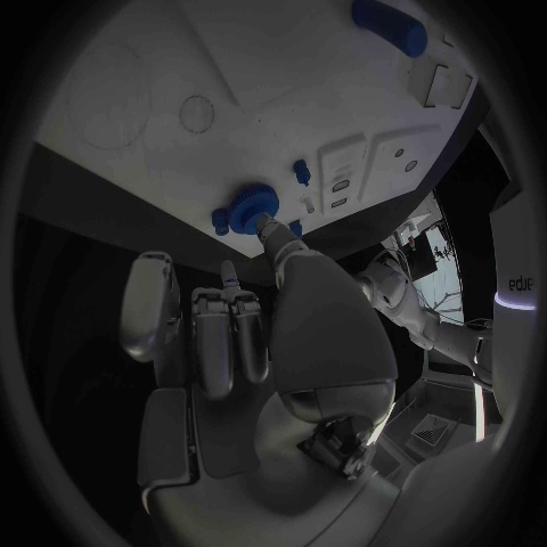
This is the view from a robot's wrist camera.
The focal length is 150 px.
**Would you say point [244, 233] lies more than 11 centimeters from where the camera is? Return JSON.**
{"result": true}

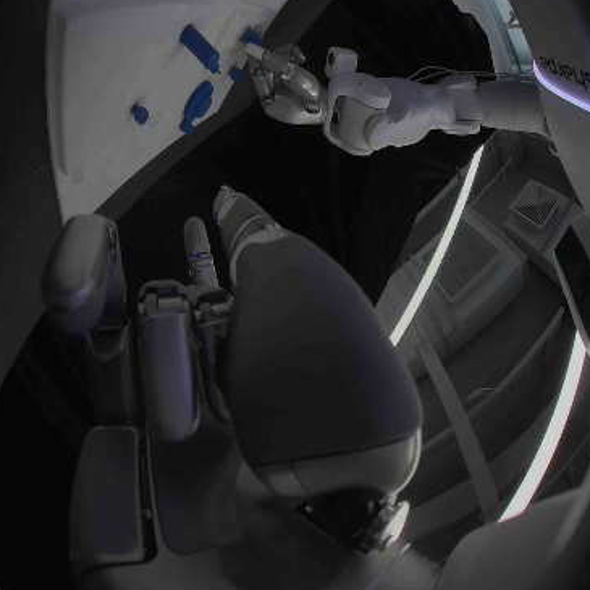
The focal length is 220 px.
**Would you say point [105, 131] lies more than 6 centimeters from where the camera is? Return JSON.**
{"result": true}

